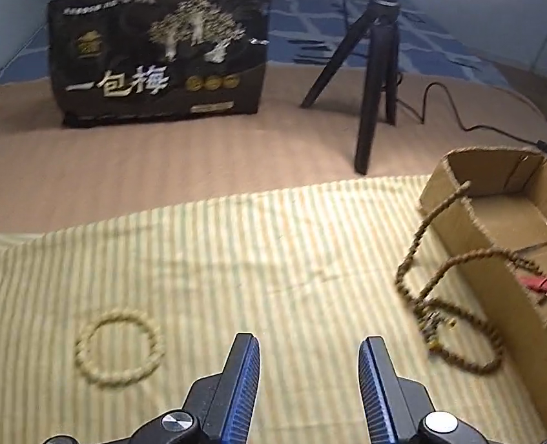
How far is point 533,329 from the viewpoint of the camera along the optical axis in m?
0.228

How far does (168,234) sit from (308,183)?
14.2 cm

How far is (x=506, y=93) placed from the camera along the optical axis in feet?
2.084

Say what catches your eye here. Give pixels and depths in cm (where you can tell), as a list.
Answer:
- cream bead bracelet (117,352)
- black bag (159,59): 38.1 cm
- ring-light tripod (369,97)

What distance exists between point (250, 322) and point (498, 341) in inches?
7.59

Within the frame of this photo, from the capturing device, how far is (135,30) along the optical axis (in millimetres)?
355

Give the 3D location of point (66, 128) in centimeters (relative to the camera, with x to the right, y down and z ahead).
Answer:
(-23.7, -10.9, 40.3)

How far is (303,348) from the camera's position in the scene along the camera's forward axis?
0.259m

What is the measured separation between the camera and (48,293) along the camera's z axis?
0.261 metres

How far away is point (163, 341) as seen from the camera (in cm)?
25.1

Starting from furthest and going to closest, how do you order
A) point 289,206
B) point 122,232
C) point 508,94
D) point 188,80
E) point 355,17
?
point 355,17
point 508,94
point 188,80
point 289,206
point 122,232

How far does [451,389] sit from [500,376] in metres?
0.047

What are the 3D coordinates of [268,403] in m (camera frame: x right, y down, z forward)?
(-0.004, 0.113, 0.230)

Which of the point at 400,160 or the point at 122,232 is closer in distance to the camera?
the point at 122,232

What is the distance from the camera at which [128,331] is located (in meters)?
0.252

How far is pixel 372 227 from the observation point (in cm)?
34.3

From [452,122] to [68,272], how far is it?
497mm

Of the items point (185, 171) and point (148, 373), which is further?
point (185, 171)
